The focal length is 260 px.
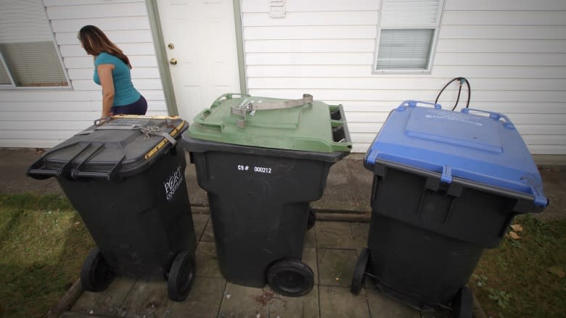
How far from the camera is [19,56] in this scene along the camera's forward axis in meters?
4.07

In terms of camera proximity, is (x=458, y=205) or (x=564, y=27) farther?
(x=564, y=27)

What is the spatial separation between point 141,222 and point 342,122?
1.57 meters

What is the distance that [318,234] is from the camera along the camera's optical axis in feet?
8.67

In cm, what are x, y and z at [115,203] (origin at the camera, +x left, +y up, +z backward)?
(108, -29, -170)

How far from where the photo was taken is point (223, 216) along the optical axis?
1.87 m

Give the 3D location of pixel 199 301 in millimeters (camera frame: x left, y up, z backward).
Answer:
(646, -1102, -2027)

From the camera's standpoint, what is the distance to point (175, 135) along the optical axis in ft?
6.42

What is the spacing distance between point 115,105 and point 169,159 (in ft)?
4.47

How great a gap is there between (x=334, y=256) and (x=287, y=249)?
2.18ft

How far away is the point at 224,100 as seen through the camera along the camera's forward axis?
7.32 feet

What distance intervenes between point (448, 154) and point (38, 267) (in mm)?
3380

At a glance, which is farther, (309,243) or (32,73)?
(32,73)

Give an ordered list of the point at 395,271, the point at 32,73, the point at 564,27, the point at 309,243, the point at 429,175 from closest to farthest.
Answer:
1. the point at 429,175
2. the point at 395,271
3. the point at 309,243
4. the point at 564,27
5. the point at 32,73

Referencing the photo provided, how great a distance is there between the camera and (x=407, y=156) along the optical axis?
1503mm

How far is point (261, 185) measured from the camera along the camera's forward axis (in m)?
1.70

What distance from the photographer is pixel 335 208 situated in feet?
9.98

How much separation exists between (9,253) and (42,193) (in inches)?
44.0

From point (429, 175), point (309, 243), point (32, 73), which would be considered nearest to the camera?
point (429, 175)

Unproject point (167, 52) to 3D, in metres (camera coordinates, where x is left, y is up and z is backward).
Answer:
(1.69, 1.56, -3.85)

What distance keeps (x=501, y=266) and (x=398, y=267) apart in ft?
4.09

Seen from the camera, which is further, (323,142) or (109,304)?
(109,304)

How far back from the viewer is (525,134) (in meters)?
4.03
